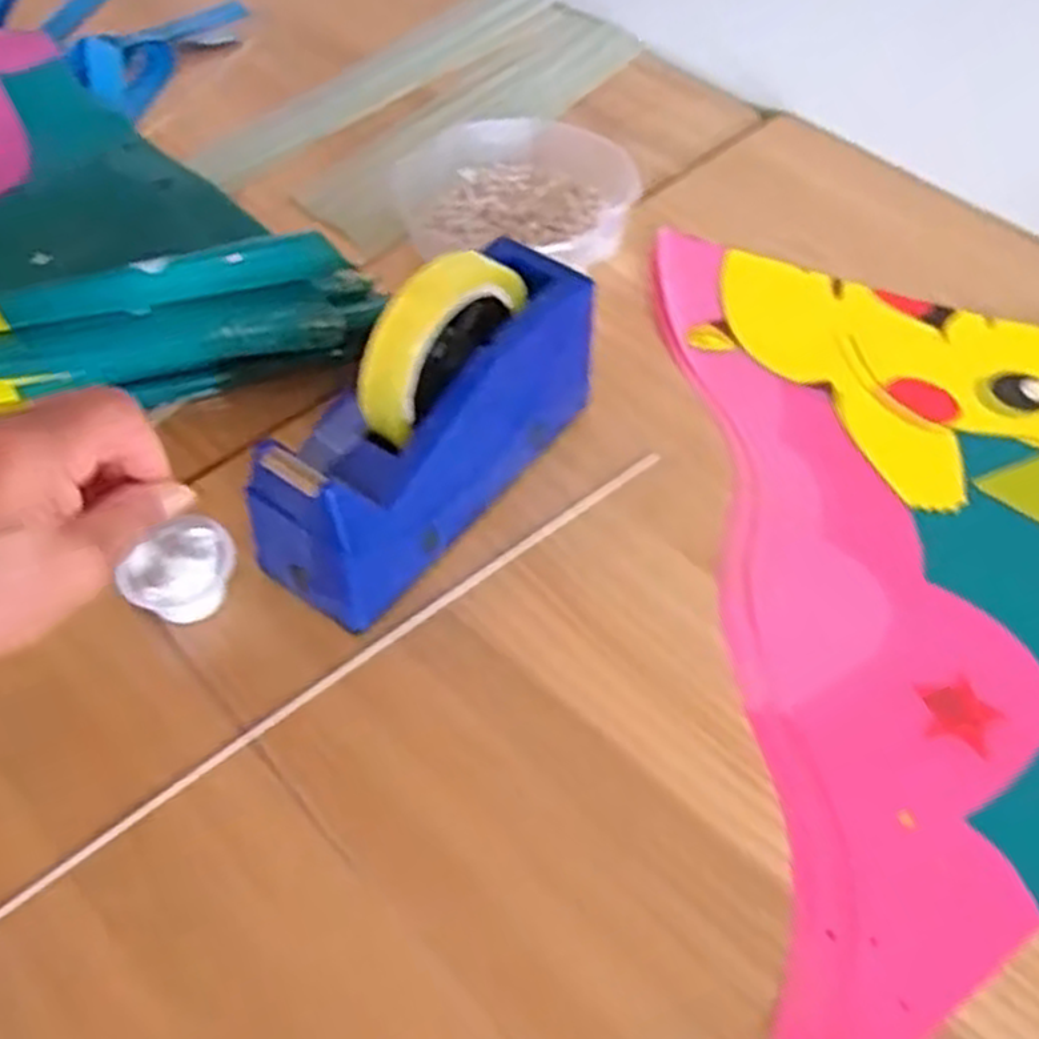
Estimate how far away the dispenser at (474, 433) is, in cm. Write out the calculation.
Edges: (270, 578), (578, 270)
Physical size ≈ 21.5 cm
Size in the image = sqrt((578 - 270)^2 + (578 - 270)^2) = 436 px
Focal length ≈ 1000 px
Depth = focal length * physical size / size in the image = 1000 * 21.5 / 436 = 49.3 cm
